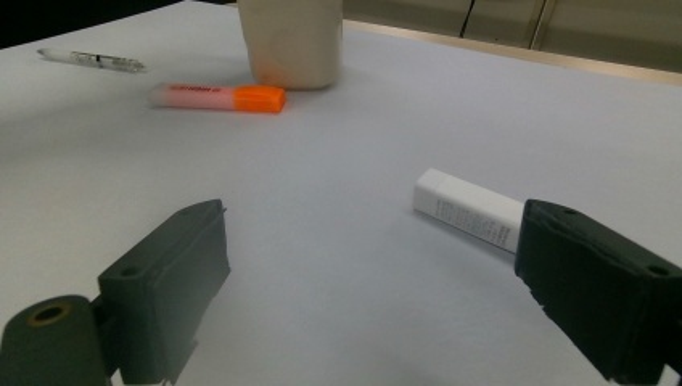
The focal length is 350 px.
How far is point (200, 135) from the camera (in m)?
0.27
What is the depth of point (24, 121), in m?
0.29
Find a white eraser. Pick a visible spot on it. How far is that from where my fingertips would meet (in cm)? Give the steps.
Where the fingertips would meet: pixel (367, 219), depth ≈ 11.2 cm
White eraser: pixel (468, 211), depth ≈ 17.7 cm
Forward = object depth - fingertip depth = 17.7 - 11.2 = 6.5 cm
Right of the fingertips ≈ 5.6 cm
Down from the fingertips ≈ 0.1 cm
Distance = √(forward² + right² + down²) = √(6.5² + 5.6² + 0.1²) = 8.6 cm
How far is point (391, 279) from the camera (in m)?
0.17
